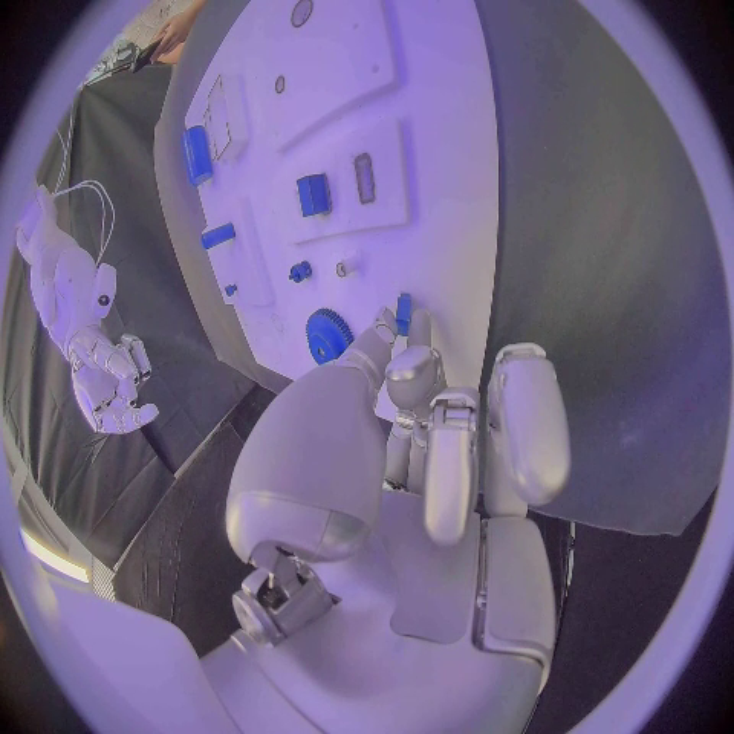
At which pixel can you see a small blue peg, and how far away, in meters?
[404, 311], 0.136 meters

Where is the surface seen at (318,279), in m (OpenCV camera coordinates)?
(-0.049, -0.069, 0.185)

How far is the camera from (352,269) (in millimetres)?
151

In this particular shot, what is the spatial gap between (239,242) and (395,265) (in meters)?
0.198

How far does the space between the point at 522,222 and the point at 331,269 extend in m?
0.147

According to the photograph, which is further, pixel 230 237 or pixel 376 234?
pixel 230 237

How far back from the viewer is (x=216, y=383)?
3.705 feet

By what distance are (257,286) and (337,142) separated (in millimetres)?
176

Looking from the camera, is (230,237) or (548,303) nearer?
(548,303)

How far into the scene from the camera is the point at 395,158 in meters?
0.092

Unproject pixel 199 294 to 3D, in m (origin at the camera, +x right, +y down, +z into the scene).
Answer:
(-0.481, -0.172, 0.450)

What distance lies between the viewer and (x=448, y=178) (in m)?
0.090

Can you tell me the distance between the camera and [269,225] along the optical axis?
17.7 centimetres

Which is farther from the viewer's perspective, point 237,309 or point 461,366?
point 237,309

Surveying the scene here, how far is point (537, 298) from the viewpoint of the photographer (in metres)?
0.100

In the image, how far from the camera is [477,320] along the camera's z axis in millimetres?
124

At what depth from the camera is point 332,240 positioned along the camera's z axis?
15.4cm
